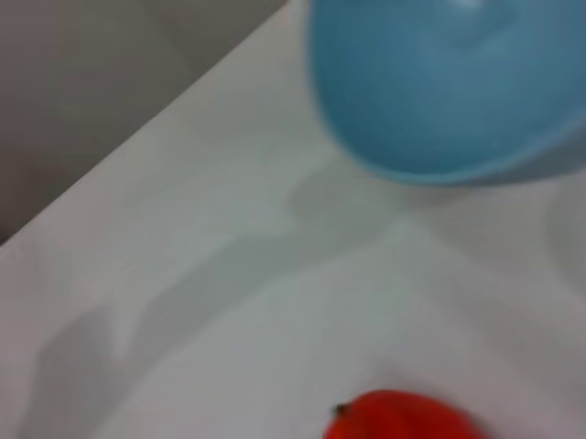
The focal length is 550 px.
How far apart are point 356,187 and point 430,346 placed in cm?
13.1

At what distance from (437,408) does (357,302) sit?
81 millimetres

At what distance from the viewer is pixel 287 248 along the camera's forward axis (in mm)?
385

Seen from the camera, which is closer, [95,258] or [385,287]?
[385,287]

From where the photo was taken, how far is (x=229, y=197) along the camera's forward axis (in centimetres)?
44.5

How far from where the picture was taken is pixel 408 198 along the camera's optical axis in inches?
14.18

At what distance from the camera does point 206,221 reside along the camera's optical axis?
44.0 centimetres

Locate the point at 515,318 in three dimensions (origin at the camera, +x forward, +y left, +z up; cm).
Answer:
(28.3, -11.0, -5.0)

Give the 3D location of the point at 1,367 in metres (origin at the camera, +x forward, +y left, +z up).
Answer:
(0.439, 0.234, -0.115)

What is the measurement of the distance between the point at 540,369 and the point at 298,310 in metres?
0.144

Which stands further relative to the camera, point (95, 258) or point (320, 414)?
point (95, 258)

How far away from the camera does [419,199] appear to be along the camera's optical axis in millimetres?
354

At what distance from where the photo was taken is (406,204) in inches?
14.09

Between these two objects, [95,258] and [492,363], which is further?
[95,258]

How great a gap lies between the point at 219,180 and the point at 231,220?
0.052m

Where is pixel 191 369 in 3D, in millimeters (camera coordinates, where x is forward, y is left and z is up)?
(362, 70, -97)

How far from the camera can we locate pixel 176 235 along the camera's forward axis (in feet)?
1.466

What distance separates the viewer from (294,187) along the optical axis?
0.416 metres

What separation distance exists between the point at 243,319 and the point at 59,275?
0.205 meters

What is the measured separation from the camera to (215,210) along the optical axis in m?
0.443

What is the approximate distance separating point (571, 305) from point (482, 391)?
2.37 inches
